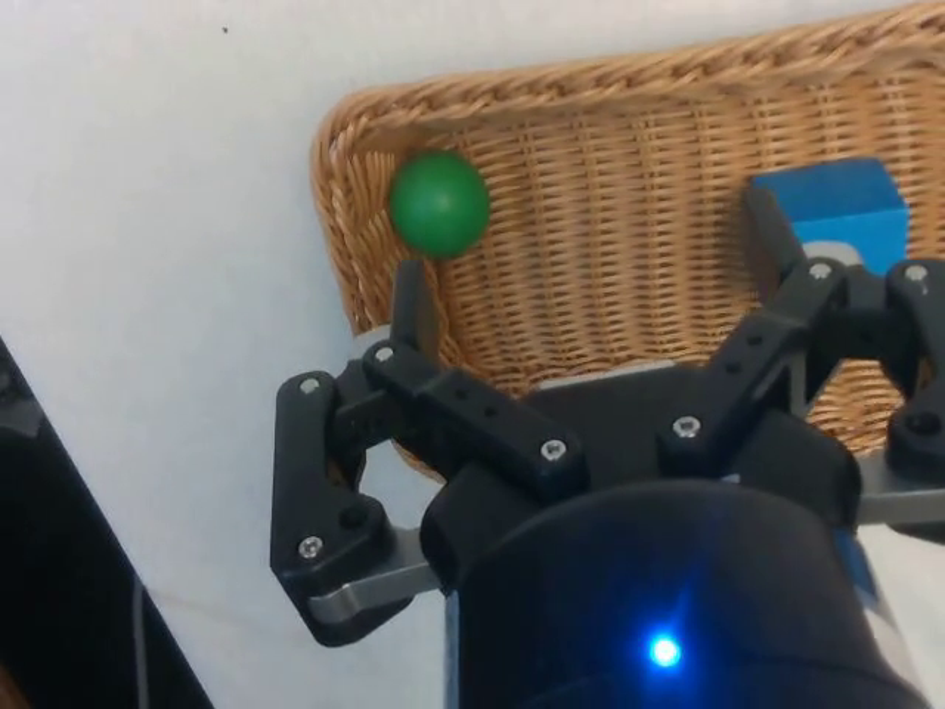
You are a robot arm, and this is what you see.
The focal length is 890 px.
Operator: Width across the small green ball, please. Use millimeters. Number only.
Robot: 44
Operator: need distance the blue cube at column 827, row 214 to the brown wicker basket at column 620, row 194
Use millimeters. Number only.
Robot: 90
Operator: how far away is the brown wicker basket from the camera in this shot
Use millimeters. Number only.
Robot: 397
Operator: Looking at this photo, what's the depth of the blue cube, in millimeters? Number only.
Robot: 343
